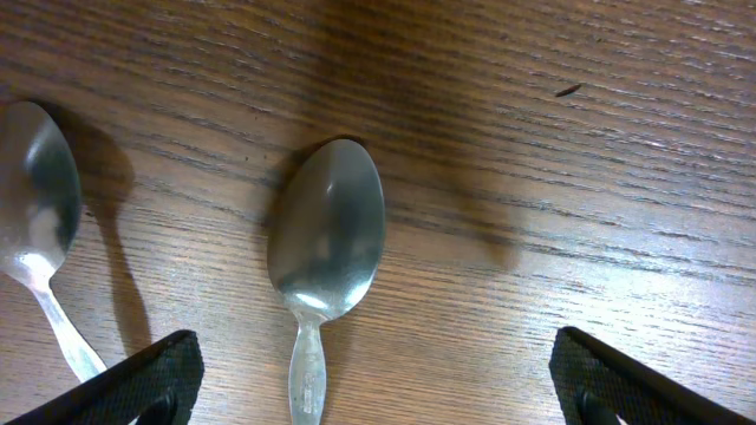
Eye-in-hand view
The forward offset of the spoon at (x=328, y=228) from the gripper's fingertips along the gripper's axis is 0.9 centimetres.
Pointing the fingers straight at the spoon at (x=328, y=228) calls for a shift of 1.1 centimetres to the left and 2.9 centimetres up.
